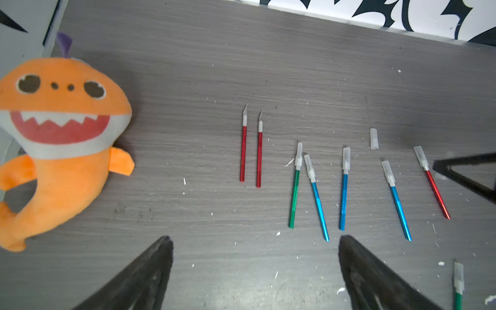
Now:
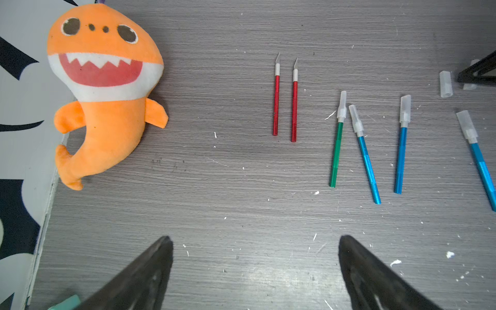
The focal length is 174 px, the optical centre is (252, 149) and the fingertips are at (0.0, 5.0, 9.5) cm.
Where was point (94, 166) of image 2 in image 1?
[44, 225]
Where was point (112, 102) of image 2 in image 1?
[73, 159]
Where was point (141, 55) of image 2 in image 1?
[109, 109]
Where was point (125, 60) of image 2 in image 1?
[91, 117]
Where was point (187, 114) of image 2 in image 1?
[155, 160]
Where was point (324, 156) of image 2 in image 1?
[284, 200]
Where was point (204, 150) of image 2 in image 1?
[173, 197]
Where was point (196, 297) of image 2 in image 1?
out of view
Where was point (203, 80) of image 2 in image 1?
[173, 126]
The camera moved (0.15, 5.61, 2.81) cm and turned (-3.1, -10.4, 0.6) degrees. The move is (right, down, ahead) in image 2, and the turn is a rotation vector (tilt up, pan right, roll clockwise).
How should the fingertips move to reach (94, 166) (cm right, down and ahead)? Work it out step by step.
In image 1: (44, 225)
Lens distortion: small, but non-square pixels can throw off triangulation
Estimated depth ≈ 23.7 cm
Right of the camera ≈ -21.7 cm
Down from the camera ≈ 2.2 cm
Offset = (right, down, depth) - fingertips = (-21.7, 2.2, 23.7) - (0.0, 5.0, 9.5) = (-21.7, -2.8, 14.2) cm
Between the fingers? no
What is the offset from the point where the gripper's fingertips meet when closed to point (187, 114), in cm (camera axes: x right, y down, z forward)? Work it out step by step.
In image 1: (155, 160)
Lens distortion: small, but non-square pixels can throw off triangulation
Estimated depth ≈ 28.5 cm
Right of the camera ≈ -10.7 cm
Down from the camera ≈ -5.5 cm
Offset = (right, down, depth) - fingertips = (-10.7, -5.5, 28.5) - (0.0, 5.0, 9.5) = (-10.7, -10.5, 19.0) cm
Between the fingers? no
